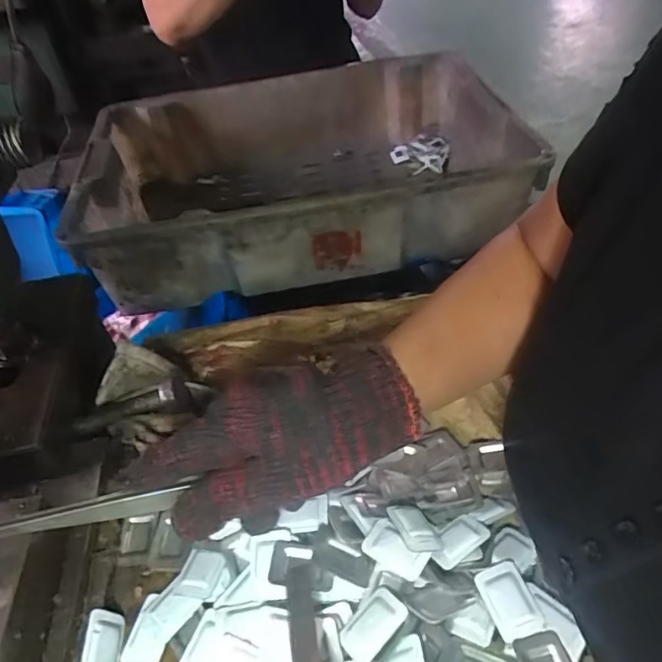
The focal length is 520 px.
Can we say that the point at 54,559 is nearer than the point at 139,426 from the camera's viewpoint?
Yes

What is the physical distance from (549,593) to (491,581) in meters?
0.03

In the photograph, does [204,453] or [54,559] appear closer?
[204,453]

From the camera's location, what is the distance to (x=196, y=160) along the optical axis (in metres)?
0.87

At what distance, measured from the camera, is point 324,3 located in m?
0.91

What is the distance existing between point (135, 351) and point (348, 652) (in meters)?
0.28

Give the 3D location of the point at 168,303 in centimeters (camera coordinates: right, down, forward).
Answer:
(-20.9, -3.5, 66.4)

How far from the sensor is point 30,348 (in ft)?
1.37

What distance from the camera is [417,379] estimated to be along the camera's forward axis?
328 millimetres

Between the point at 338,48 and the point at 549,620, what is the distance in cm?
108.0

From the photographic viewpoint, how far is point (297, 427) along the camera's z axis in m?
0.28

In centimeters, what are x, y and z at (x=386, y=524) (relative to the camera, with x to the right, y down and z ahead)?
(3.6, 12.7, 33.9)

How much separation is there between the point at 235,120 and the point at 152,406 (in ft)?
1.95

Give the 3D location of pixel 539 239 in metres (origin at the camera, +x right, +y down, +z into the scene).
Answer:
(0.145, -0.064, 0.360)

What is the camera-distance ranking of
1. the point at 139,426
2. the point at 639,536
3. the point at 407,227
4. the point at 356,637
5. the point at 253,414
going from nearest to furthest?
the point at 639,536 < the point at 253,414 < the point at 356,637 < the point at 139,426 < the point at 407,227

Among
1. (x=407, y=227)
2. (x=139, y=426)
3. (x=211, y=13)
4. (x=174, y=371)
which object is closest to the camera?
(x=139, y=426)

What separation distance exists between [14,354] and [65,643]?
216 millimetres

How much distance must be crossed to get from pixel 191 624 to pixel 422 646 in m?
0.14

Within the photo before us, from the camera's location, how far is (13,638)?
0.27 metres

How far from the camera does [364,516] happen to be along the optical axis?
0.34 meters

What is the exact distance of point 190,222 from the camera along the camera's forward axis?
55.9 cm

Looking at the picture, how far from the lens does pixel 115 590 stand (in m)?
0.34
